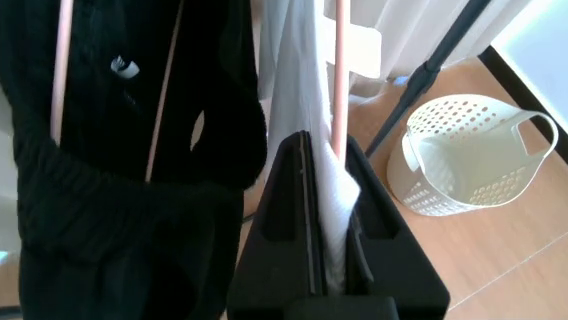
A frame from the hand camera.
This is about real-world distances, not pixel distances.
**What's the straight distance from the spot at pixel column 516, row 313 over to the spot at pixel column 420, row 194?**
Roughly 55.4 cm.

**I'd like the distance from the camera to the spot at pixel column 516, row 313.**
Roughly 106.0 cm.

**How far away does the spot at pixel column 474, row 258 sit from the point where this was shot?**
Roughly 113.1 cm.

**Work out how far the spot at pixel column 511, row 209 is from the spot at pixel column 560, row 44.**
Roughly 63.3 cm.

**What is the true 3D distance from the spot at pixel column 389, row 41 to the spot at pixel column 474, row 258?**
Roughly 81.7 cm.

